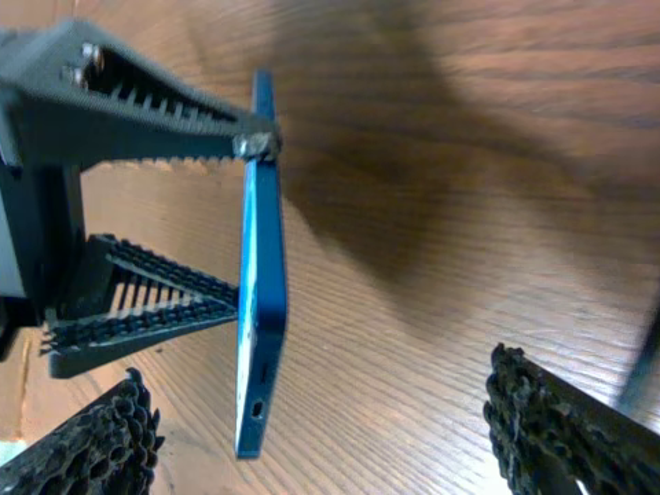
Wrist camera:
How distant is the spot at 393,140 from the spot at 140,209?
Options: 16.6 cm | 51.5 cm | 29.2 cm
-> 29.2 cm
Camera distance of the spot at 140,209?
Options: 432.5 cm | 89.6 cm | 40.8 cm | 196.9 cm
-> 40.8 cm
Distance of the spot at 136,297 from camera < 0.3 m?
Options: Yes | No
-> Yes
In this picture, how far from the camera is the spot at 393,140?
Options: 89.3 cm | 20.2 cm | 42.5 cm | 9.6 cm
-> 20.2 cm
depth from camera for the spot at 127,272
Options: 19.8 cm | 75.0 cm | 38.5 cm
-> 19.8 cm
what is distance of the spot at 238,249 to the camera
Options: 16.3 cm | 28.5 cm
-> 28.5 cm
